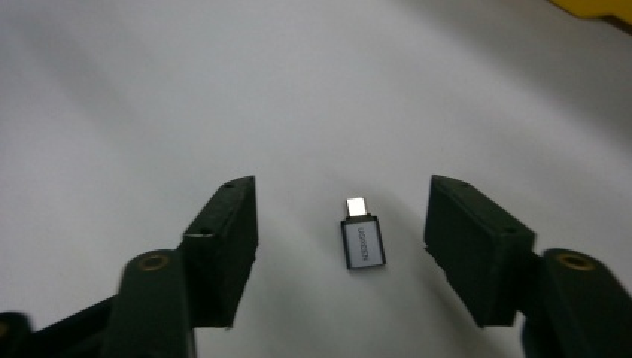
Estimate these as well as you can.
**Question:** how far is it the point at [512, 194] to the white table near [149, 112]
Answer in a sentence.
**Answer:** The distance from the point at [512, 194] to the white table near [149, 112] is 16.4 cm.

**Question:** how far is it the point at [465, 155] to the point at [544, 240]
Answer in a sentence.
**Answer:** The distance from the point at [465, 155] to the point at [544, 240] is 4.2 cm.

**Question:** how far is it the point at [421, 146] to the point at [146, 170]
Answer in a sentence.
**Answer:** The distance from the point at [421, 146] to the point at [146, 170] is 12.2 cm.

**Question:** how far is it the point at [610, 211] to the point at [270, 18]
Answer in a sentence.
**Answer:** The distance from the point at [610, 211] to the point at [270, 18] is 16.8 cm.

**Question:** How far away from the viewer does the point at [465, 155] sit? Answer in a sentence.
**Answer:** The depth of the point at [465, 155] is 13.1 cm.

